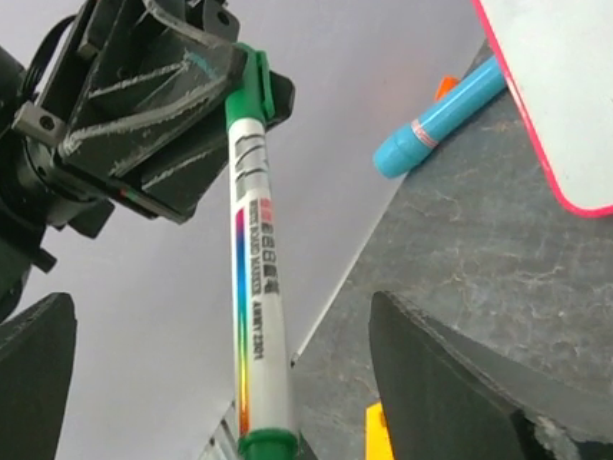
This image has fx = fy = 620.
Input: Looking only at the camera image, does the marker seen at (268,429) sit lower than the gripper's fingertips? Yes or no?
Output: Yes.
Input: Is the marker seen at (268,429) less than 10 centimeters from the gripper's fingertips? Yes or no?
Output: Yes.
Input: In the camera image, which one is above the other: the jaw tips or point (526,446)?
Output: The jaw tips.
